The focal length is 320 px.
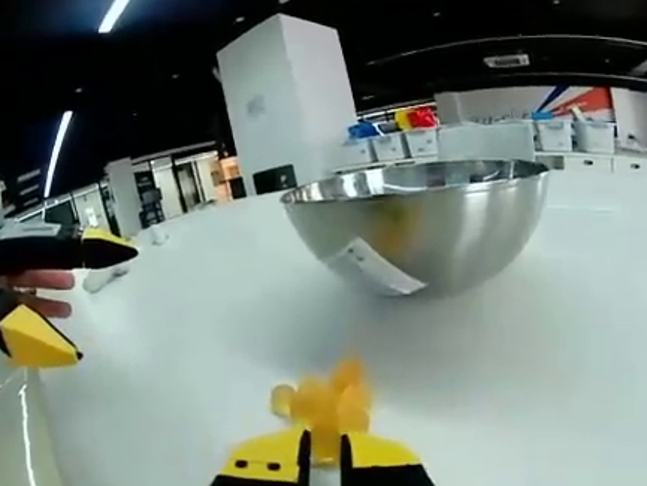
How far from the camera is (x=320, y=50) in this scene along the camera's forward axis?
3.03 m

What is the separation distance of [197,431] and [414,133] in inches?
101.43

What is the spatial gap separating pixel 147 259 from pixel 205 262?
0.27 meters

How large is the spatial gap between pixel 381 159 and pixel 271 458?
2.72m

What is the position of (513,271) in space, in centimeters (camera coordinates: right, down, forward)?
(16.9, 2.1, 24.4)

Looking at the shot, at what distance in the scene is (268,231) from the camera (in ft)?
2.07

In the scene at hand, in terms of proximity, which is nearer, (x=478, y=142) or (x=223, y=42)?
(x=478, y=142)

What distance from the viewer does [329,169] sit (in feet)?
9.85

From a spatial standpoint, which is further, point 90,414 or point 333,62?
point 333,62

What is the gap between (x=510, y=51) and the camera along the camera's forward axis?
14.253 feet

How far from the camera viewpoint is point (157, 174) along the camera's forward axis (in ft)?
17.72

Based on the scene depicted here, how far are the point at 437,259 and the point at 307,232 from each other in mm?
77

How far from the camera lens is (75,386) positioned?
0.588ft

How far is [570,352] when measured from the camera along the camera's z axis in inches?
5.12

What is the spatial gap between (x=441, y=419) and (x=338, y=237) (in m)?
0.11

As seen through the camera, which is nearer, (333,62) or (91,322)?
(91,322)

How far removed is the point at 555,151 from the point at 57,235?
100.37 inches

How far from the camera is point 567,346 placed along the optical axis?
13.5cm

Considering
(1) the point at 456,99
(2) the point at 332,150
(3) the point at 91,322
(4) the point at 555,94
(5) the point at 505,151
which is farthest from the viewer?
(1) the point at 456,99

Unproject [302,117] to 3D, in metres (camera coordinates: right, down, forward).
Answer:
(-0.191, -1.178, 2.776)

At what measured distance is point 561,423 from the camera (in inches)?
3.55

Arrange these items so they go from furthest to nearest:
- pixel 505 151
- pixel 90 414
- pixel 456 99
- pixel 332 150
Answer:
pixel 456 99
pixel 332 150
pixel 505 151
pixel 90 414

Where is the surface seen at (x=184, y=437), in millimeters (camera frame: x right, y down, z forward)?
(-73, 99, 129)
